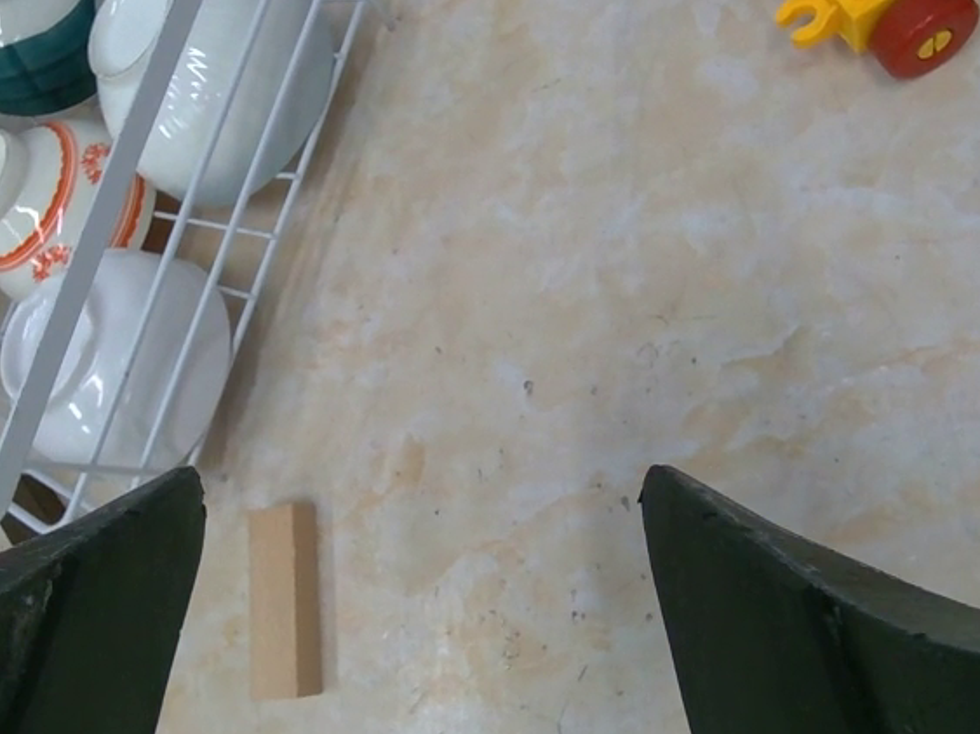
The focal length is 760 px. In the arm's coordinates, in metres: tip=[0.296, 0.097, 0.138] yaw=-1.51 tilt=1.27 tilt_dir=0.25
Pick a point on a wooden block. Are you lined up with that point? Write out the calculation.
Wooden block: pixel (281, 527)
Spot straight below the gripper: (624, 550)
Error right in the image ≈ -0.138 m
Error up in the image ≈ 0.016 m
Image right, in the arm's axes = (cos(yaw), sin(yaw)) = (cos(-1.51), sin(-1.51)) = (0.061, -0.998)
Image up, in the arm's axes = (-sin(yaw), cos(yaw)) = (0.998, 0.061)
Move = error right × image right + error up × image up = -0.138 × (0.061, -0.998) + 0.016 × (0.998, 0.061) = (0.008, 0.139) m
Goal = tip + move = (0.296, 0.097) + (0.008, 0.139) = (0.304, 0.236) m
Distance to move = √(0.008² + 0.139²) = 0.139 m
Lined up (within 0.02 m)? 0.139 ≥ 0.02, so no
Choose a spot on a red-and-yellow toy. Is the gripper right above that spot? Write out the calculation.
Red-and-yellow toy: pixel (890, 2)
Spot straight below the gripper: (624, 550)
Error right in the image ≈ 0.106 m
Error up in the image ≈ 0.151 m
Image right, in the arm's axes = (cos(yaw), sin(yaw)) = (cos(-1.51), sin(-1.51)) = (0.061, -0.998)
Image up, in the arm's axes = (-sin(yaw), cos(yaw)) = (0.998, 0.061)
Move = error right × image right + error up × image up = 0.106 × (0.061, -0.998) + 0.151 × (0.998, 0.061) = (0.157, -0.097) m
Goal = tip + move = (0.296, 0.097) + (0.157, -0.097) = (0.453, 0.000) m
Distance to move = √(0.157² + (-0.097)²) = 0.185 m
Lined up (within 0.02 m)? 0.185 ≥ 0.02, so no
